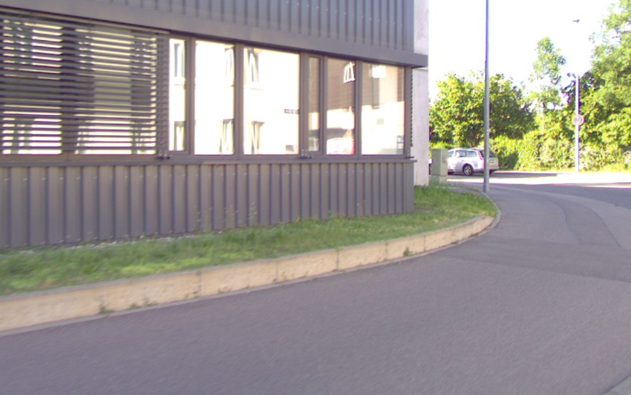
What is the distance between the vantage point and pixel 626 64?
120ft

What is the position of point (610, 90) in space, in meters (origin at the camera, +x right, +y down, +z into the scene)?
(16.01, -5.74, 36.13)

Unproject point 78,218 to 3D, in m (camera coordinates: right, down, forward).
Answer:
(-2.76, 0.25, 6.87)

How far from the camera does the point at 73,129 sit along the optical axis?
661 cm

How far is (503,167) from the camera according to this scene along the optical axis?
41304mm

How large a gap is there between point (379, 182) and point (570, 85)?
107 ft

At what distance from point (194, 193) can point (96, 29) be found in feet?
7.72

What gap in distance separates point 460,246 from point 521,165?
33292mm

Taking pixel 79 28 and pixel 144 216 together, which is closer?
pixel 79 28

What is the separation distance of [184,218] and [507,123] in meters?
37.7

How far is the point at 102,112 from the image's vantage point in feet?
22.4

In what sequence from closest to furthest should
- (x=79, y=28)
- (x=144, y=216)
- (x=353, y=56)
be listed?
(x=79, y=28)
(x=144, y=216)
(x=353, y=56)

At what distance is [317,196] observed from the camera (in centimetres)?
955

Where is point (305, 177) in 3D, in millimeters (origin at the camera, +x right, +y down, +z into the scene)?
(-174, -295, 9363)

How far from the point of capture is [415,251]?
8491 mm

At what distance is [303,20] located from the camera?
9.17 m

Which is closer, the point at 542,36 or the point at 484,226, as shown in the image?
the point at 484,226

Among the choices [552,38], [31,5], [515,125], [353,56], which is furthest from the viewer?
[515,125]

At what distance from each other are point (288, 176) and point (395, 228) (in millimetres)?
1663

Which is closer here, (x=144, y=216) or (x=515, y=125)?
(x=144, y=216)

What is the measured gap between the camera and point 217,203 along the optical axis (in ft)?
26.9

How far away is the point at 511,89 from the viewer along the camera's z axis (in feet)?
140

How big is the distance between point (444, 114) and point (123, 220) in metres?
37.2
